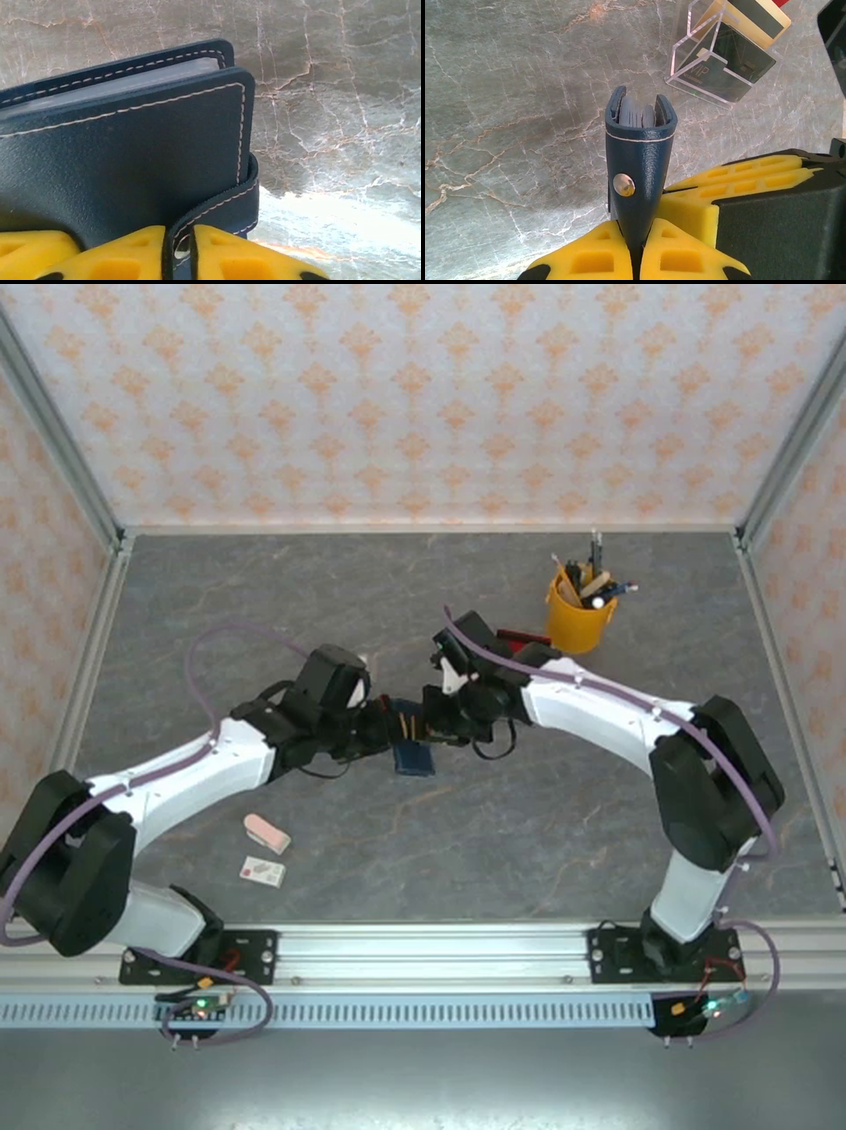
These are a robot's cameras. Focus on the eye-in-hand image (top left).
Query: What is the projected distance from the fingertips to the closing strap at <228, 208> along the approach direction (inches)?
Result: 0.2 in in the pointing direction.
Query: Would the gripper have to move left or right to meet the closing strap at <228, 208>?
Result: right
